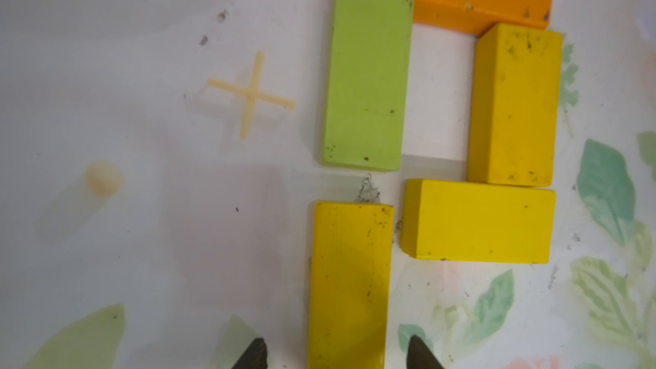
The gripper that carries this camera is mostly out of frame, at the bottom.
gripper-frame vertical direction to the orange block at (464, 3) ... Up
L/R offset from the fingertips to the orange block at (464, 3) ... Right: 0.05 m
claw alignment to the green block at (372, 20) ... Right: 0.01 m and up: 0.10 m
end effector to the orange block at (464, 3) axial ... 0.06 m
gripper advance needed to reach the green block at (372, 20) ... 0.05 m
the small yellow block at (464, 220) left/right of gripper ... Right
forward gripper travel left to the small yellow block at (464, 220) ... 0.03 m
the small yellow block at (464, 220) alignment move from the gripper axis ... Right: 0.05 m and up: 0.03 m
